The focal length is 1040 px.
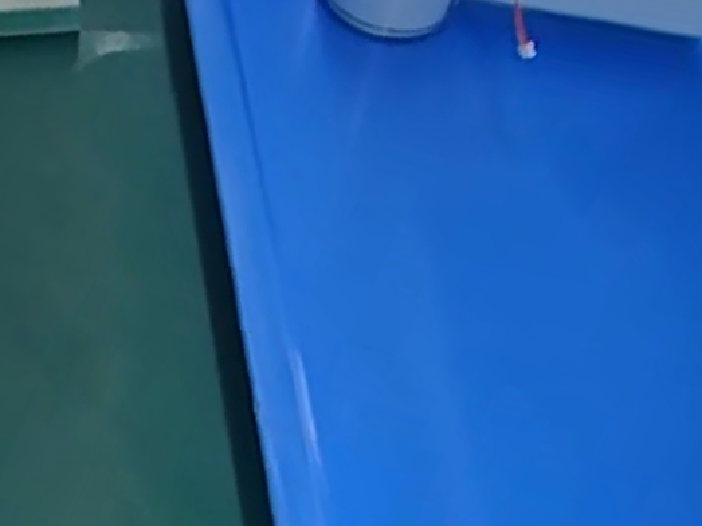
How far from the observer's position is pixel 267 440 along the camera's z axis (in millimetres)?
285

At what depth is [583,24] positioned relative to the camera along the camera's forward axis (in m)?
0.444

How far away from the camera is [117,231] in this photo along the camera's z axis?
35.8cm

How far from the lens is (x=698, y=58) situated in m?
0.448

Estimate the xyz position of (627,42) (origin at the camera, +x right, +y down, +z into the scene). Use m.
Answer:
(0.105, -0.085, 0.447)

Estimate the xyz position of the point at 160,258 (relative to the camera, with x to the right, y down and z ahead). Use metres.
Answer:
(-0.066, -0.002, 0.354)

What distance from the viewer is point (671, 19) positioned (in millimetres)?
440

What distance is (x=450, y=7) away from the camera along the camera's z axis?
431mm

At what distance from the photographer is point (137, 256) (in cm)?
35.4

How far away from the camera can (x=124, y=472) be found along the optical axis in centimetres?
30.5

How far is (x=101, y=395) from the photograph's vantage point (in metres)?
0.317
